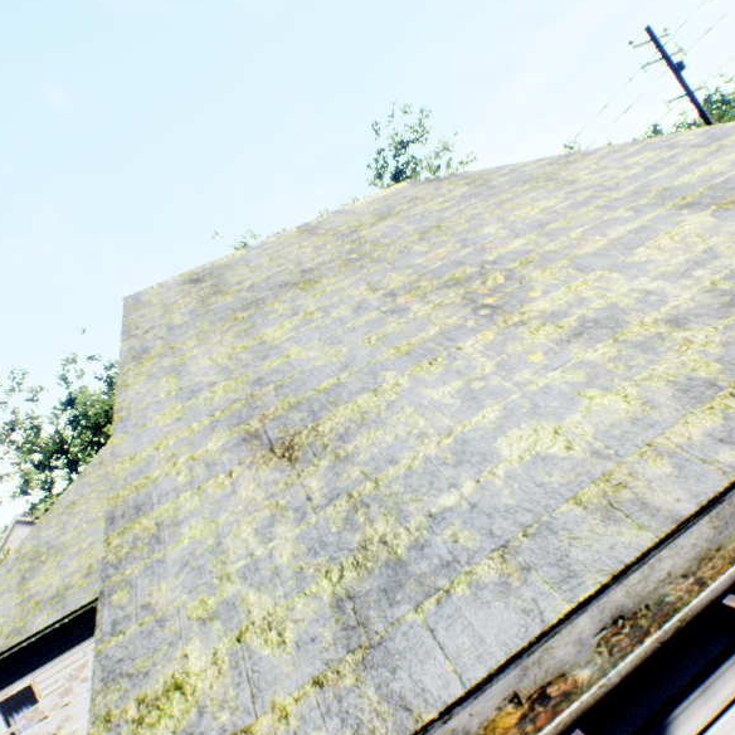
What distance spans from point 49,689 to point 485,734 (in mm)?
12799

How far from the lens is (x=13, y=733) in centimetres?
1083

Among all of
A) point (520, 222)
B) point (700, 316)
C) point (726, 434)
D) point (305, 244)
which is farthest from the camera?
point (305, 244)

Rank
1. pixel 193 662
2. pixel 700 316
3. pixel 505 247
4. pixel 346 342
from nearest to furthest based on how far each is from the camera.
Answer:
pixel 193 662 → pixel 700 316 → pixel 346 342 → pixel 505 247

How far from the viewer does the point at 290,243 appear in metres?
6.68

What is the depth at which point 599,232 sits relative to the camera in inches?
160

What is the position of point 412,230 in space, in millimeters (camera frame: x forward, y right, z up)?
(5575, 602, 1868)

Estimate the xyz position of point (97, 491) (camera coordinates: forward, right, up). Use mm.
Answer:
(12691, -8762, -4016)

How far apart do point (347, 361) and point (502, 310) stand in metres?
1.34

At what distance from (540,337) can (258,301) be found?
3.32 meters

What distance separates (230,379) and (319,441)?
135cm

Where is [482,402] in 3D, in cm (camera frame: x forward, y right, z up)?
(254, 72, -22)

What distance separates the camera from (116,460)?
301 centimetres

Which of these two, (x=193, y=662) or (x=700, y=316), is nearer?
(x=193, y=662)

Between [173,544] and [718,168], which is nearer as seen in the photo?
[173,544]

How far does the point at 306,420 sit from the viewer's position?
2822mm

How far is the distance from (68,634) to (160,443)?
34.2ft

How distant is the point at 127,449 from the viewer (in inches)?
121

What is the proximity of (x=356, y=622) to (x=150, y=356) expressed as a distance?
3.82 m

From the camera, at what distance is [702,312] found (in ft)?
8.90

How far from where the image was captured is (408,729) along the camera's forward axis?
1.35m

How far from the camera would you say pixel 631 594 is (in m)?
1.65

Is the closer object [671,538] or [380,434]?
[671,538]
